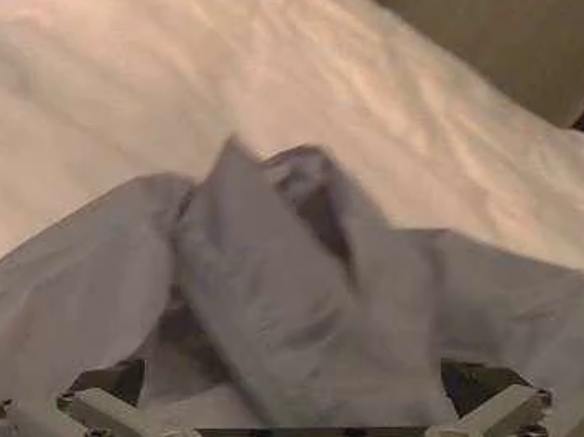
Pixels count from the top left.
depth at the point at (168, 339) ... 26.0 cm
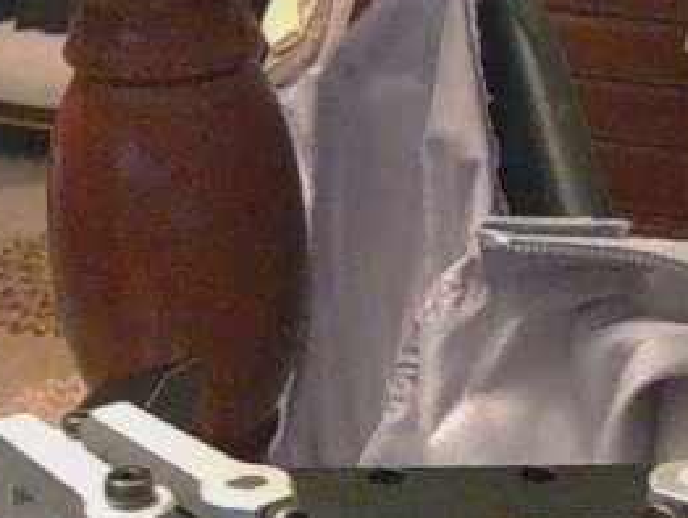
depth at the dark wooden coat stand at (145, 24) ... 28.4 cm
